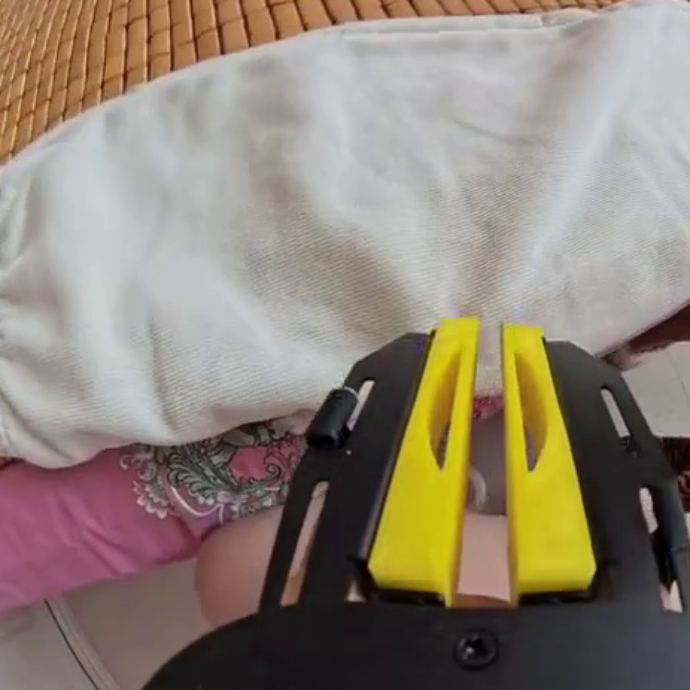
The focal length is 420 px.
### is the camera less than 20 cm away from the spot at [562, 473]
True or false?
True.

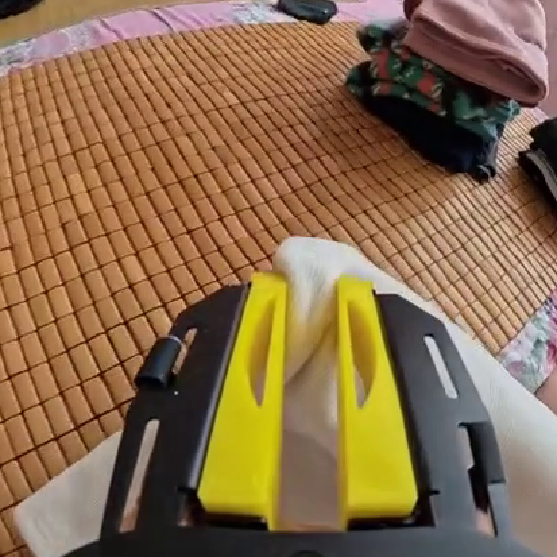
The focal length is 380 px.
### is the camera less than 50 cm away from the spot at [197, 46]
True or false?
False.

